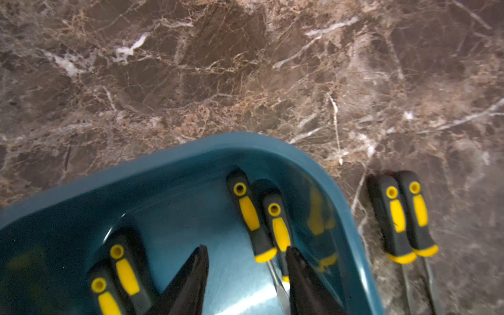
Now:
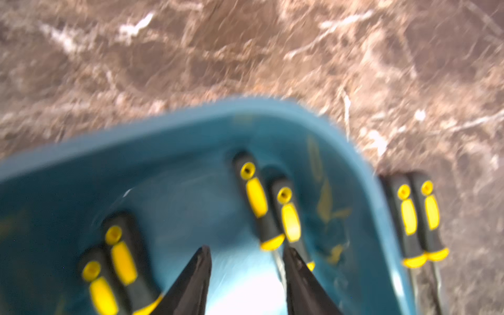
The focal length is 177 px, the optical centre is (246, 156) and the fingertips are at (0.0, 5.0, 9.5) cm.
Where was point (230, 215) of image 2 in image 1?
[225, 229]
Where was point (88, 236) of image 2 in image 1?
[94, 254]
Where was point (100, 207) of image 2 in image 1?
[104, 226]
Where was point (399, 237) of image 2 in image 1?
[389, 235]
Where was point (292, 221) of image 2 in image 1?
[282, 234]
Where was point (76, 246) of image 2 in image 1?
[84, 263]
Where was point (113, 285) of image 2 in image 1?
[118, 298]
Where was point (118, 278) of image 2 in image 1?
[123, 291]
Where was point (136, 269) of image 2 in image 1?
[139, 282]
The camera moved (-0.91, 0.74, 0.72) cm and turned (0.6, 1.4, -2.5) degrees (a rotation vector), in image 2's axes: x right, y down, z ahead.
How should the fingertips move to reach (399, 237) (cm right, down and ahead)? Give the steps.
Match in image 1: (389, 235)
Lens distortion: small
With the camera's turn undone = (389, 235) rotated by (-0.6, -1.4, 2.5) degrees = (379, 242)
Parallax in x = 379 − 399 = -20 px
Pixels from centre = 379 − 246 = 133 px
Depth = (focal length × move right − pixels from centre × move ahead) ÷ parallax = (177 × (-0.91) − 133 × 0.72) ÷ (-20) = (-161.07 − 95.76) ÷ (-20) = -256.83 ÷ (-20) = 12.8 cm
Right of the camera ≈ 11.2 cm
Down from the camera ≈ 5.5 cm
Offset = (right, down, depth) − fingertips = (11.2, 5.5, 12.8) − (0.0, 5.0, 9.5) = (11.2, 0.5, 3.3) cm
Is that point where the fingertips would close? no
